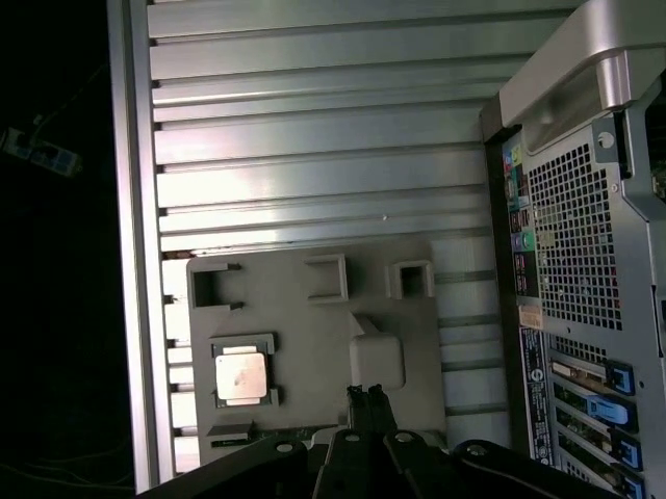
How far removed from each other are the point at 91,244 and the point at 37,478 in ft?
2.298

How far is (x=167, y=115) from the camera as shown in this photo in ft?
1.237

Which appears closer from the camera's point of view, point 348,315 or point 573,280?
point 573,280

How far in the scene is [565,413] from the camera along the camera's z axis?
32.3cm

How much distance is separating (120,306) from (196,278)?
99.7 centimetres

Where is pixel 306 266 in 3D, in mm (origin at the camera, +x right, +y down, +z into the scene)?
(-22, 8, 365)

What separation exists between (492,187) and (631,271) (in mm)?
156

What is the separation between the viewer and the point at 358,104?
1.231 ft

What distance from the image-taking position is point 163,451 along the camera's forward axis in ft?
1.204

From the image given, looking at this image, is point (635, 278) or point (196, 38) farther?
point (196, 38)

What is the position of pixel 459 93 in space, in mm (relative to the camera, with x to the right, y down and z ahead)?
(117, -150, 374)

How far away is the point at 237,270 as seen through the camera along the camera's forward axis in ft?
1.201

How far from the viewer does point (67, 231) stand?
1.186 m

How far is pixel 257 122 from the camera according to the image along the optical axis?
37.7cm

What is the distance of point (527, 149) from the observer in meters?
0.313

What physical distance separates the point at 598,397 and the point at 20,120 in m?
1.510

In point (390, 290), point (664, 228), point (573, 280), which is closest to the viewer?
point (664, 228)

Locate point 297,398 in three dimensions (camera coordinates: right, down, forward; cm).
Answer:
(-3.0, 12.4, 36.1)

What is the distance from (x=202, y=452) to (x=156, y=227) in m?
0.205

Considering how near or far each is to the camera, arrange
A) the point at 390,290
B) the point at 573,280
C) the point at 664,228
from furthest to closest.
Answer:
the point at 390,290 → the point at 573,280 → the point at 664,228

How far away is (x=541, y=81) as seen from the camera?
25.9 centimetres

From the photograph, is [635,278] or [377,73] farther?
[377,73]

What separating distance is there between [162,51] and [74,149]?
3.326 feet
